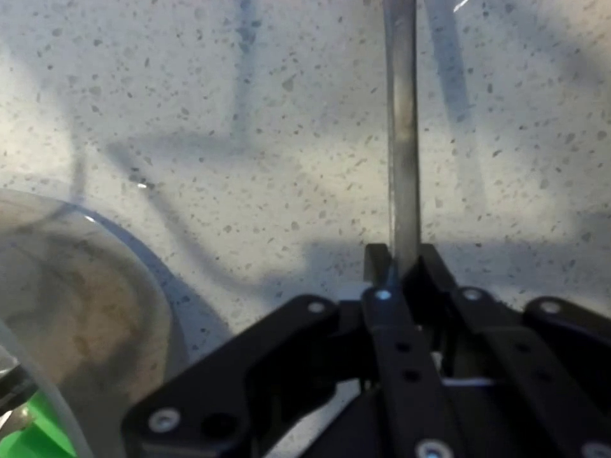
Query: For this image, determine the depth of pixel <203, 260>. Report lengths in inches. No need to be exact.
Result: 8
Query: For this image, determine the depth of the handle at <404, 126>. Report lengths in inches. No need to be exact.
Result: 6
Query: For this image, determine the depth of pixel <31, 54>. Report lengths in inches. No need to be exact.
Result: 8
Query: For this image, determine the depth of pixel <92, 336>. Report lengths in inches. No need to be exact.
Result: 5
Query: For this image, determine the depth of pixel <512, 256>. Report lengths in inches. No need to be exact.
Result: 8
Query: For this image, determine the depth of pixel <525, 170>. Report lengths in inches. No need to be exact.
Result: 8
